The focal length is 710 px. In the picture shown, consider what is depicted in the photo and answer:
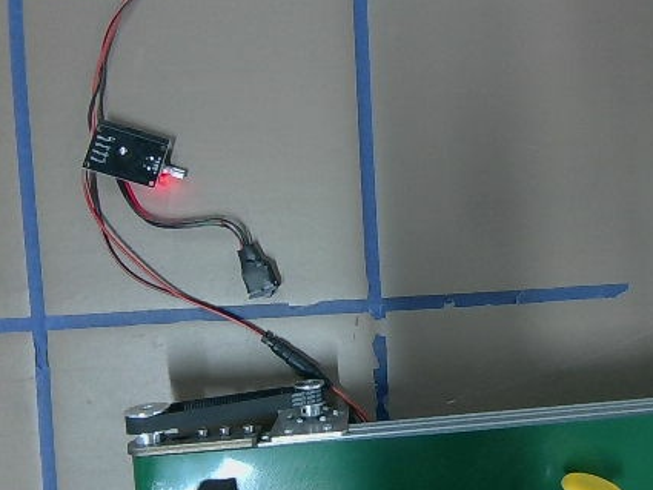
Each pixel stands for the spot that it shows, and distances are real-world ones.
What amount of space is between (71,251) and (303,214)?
6.49 inches

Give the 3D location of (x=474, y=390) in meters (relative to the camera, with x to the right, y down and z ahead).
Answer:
(0.108, 0.107, 0.514)

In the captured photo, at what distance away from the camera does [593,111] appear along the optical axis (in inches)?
19.64

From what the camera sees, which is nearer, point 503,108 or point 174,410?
point 174,410

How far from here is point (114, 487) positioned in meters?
0.531

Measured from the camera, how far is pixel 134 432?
1.484 ft

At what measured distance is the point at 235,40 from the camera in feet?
1.669

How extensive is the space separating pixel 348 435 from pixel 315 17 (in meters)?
0.287

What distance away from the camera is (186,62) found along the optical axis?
0.511m

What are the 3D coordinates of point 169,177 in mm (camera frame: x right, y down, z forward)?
(-110, -48, 516)

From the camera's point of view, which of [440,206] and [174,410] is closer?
[174,410]

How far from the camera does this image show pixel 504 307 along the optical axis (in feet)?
1.673

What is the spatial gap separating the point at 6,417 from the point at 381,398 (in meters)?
0.266

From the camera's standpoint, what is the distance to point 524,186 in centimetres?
50.4

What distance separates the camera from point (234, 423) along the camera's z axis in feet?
1.526

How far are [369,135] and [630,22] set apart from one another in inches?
8.12

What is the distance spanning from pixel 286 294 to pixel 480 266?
14.1 centimetres

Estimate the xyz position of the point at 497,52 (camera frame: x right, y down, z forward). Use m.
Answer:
(0.122, -0.138, 0.500)

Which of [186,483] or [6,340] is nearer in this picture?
[186,483]

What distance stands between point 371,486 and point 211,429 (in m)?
0.107

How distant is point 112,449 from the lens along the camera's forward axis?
52.9 cm
